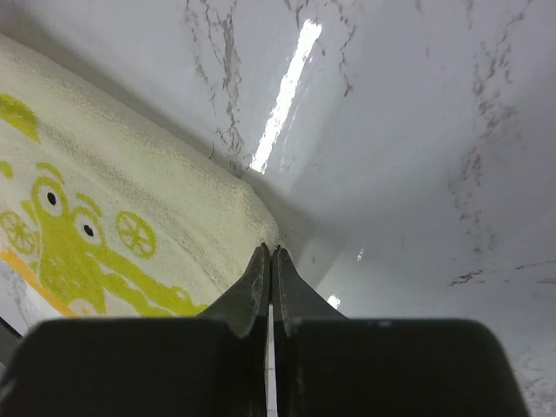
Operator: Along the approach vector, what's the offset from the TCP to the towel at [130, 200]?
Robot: 50 mm.
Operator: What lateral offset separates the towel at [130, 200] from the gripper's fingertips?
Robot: Left: 82 mm.
